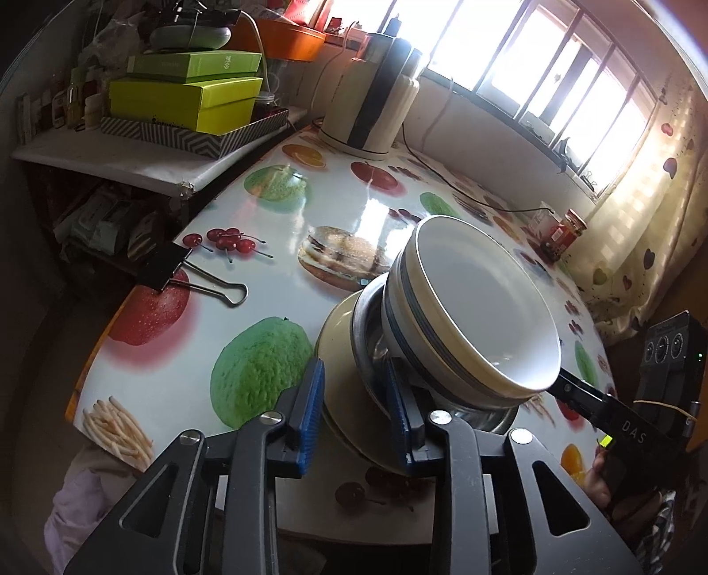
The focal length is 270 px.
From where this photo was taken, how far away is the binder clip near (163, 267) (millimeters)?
186 millimeters

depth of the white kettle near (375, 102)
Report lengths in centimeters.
32.3 centimeters

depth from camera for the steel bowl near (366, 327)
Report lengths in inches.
5.4 inches

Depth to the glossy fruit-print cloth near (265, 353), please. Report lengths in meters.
0.181 meters

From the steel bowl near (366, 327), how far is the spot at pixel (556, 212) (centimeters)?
88.4 centimeters

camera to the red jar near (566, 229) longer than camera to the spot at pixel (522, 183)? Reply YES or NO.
NO

